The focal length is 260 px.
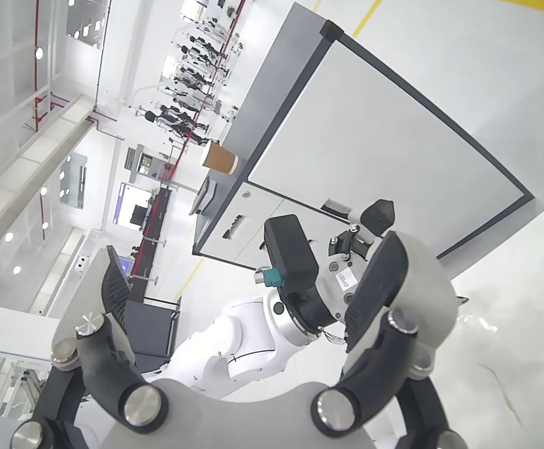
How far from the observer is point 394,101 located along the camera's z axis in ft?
1.854

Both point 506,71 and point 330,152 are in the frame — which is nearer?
point 330,152

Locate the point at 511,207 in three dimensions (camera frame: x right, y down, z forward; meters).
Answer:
(0.735, -0.047, 0.851)

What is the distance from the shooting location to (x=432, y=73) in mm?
1329

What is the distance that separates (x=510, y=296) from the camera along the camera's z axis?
1.276 feet

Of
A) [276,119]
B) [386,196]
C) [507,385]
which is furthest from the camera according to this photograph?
[386,196]

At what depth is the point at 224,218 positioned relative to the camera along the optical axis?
0.734 metres

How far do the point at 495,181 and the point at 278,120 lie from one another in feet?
2.108

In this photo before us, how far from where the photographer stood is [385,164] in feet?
2.243

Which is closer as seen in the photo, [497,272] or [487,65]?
[497,272]

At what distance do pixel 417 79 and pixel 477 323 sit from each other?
55.18 inches

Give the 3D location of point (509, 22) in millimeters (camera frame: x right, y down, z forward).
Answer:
(992, -835, 1062)

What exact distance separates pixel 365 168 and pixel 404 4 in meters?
1.649

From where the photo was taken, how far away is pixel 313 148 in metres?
0.622

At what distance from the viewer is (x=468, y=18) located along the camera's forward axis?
4.026 feet

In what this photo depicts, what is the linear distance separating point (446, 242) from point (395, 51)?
1.284 meters

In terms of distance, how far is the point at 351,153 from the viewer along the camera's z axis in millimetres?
649
